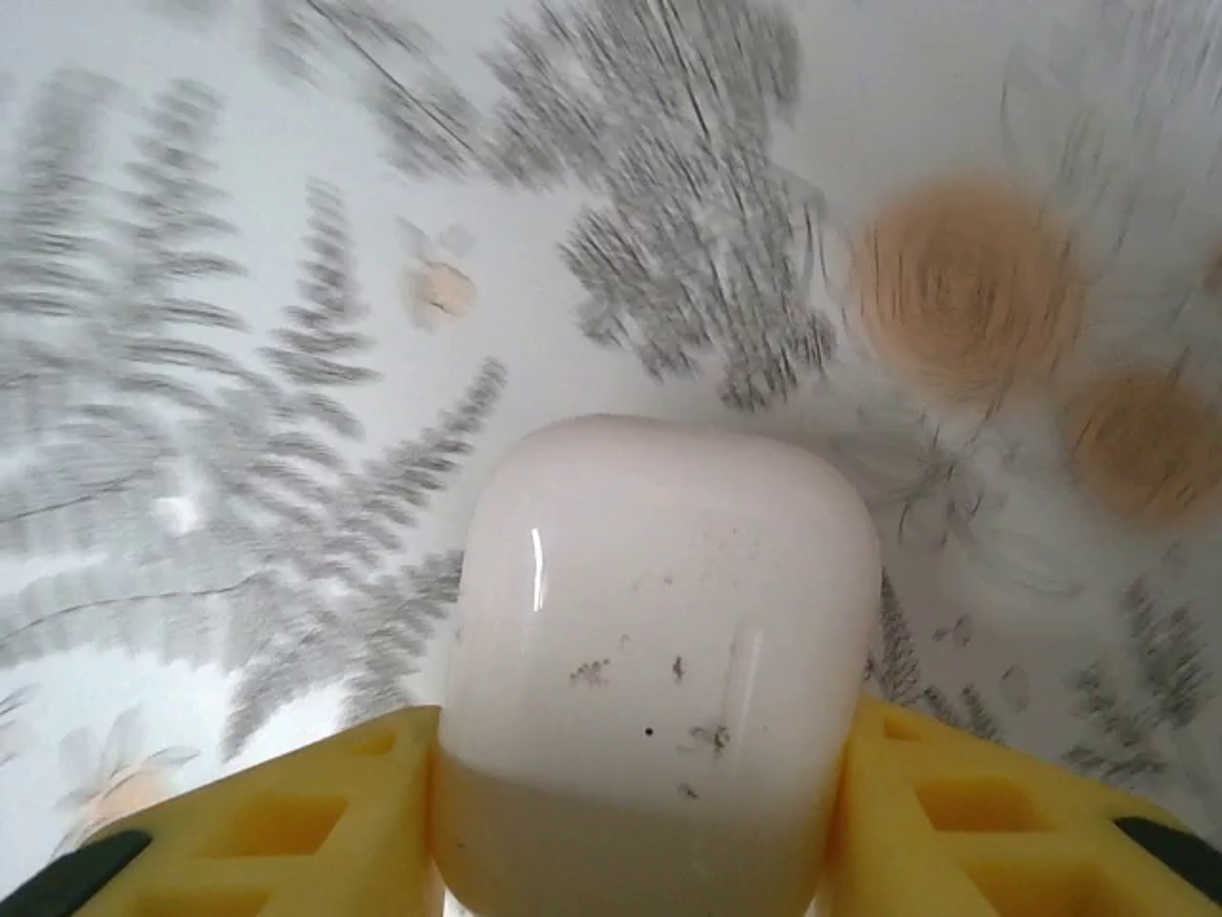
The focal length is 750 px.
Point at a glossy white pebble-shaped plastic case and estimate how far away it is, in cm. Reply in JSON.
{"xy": [669, 602], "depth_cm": 7.2}
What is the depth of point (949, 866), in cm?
5.8
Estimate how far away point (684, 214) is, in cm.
13.1
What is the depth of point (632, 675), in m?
0.072
